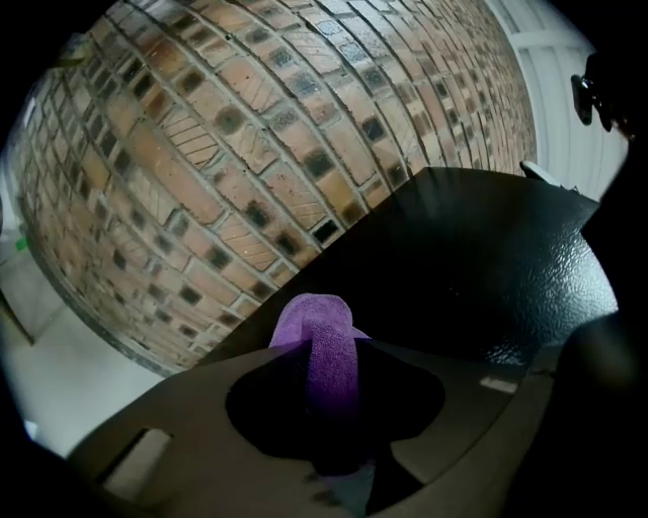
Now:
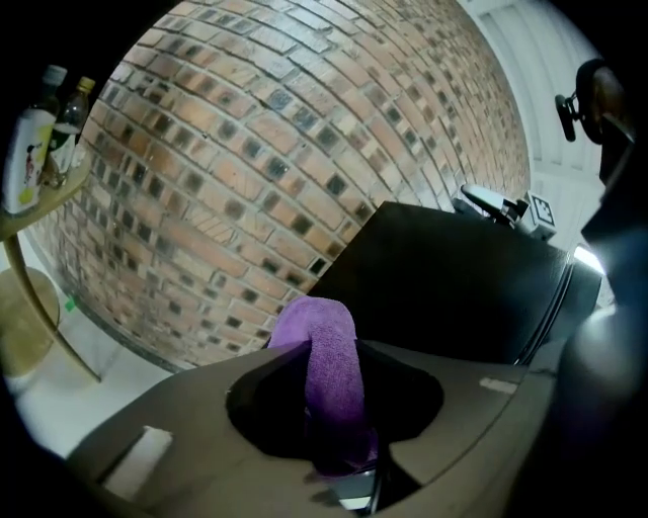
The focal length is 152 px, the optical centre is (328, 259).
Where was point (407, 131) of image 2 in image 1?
[451, 110]
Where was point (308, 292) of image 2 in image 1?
[303, 269]
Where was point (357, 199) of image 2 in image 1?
[394, 156]
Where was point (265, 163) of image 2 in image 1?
[292, 75]
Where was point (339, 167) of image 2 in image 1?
[381, 112]
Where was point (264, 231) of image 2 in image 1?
[262, 158]
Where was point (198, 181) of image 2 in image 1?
[197, 80]
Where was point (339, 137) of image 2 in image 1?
[386, 82]
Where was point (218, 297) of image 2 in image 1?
[172, 252]
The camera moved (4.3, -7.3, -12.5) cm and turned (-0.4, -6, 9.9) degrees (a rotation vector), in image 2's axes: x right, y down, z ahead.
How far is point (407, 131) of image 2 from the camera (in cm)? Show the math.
In image 1: (451, 110)
Lens distortion: too large to triangulate
Depth ≈ 30.8 cm
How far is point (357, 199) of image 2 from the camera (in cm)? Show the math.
In image 1: (394, 156)
Lens distortion: too large to triangulate
Depth ≈ 36.1 cm
